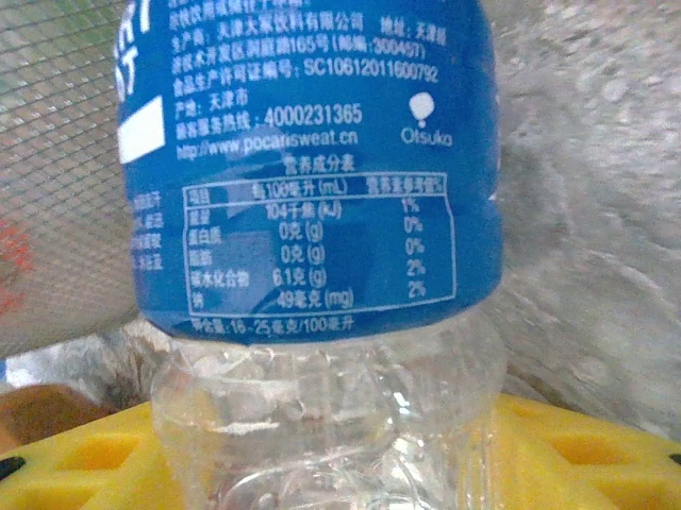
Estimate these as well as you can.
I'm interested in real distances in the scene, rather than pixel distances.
[INFO] straight-line distance the spot at pixel (296,400) to the spot at pixel (536,68): 8cm
[INFO] straight-line distance the spot at pixel (62,187) to the spot at pixel (408,332): 9cm
[INFO] straight-line distance the spot at pixel (486,97) to the spot at pixel (216,262): 5cm
